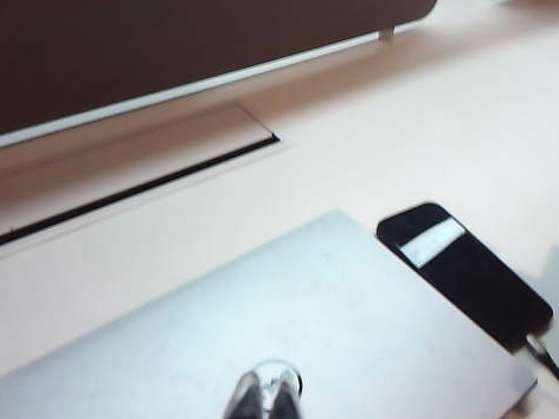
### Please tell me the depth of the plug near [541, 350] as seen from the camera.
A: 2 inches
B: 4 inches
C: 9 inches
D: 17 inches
D

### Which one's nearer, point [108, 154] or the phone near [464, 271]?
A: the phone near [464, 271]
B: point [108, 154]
A

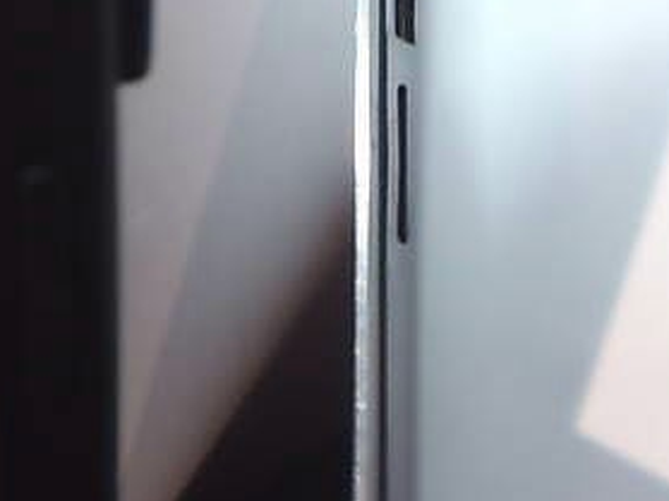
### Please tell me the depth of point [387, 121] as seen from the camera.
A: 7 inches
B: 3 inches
A

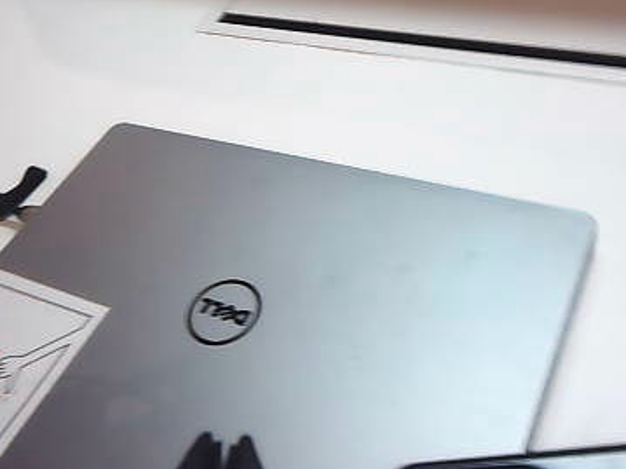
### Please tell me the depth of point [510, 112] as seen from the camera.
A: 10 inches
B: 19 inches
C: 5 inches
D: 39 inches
B

